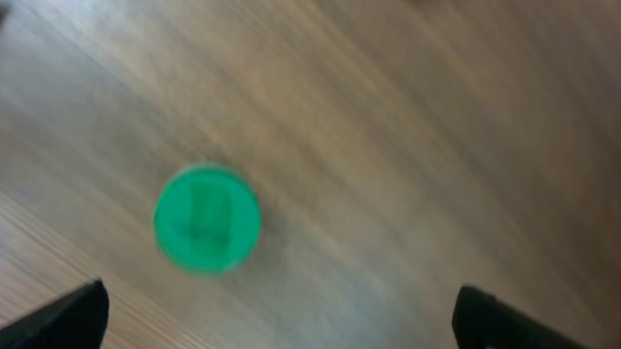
(1) What's the approach-axis offset to the round container @ column 206, row 216 from the fingertips?
Solution: Around 6.8 inches forward.
(2) Relative to my gripper, is the round container @ column 206, row 216 on the left or the right?
Solution: Left, that's it.
